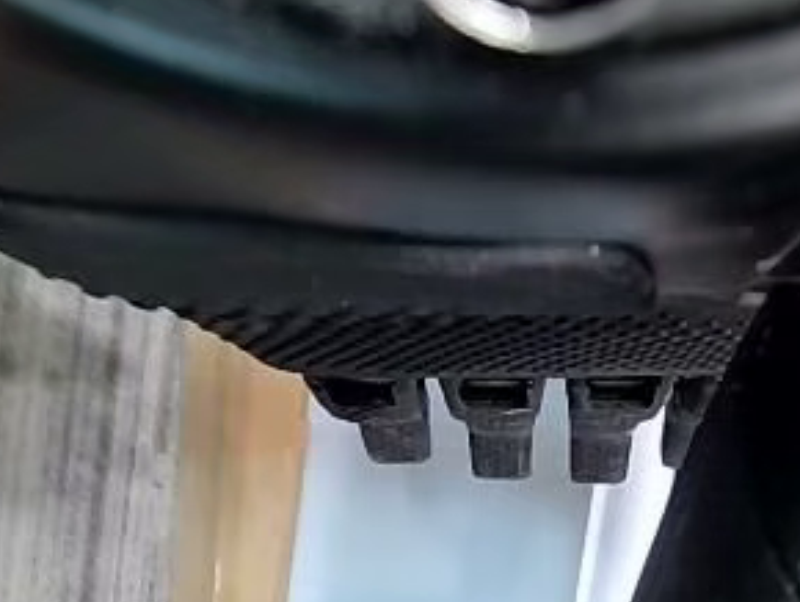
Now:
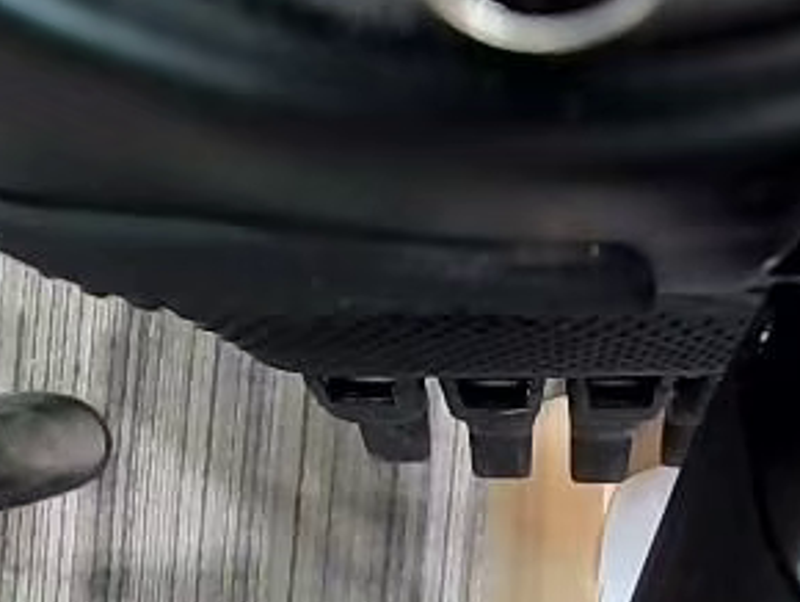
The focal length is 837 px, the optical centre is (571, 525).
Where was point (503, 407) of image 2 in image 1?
on the gripper
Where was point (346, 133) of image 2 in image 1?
on the gripper
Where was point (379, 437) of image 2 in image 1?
on the gripper
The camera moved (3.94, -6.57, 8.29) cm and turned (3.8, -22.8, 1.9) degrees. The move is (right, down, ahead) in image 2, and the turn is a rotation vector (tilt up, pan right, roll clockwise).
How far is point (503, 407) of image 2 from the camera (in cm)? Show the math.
Match in image 1: it moves with the camera, so can't triangulate
Depth: about 16.6 cm
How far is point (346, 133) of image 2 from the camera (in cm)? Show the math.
Match in image 1: it moves with the camera, so can't triangulate
Depth: about 5.0 cm
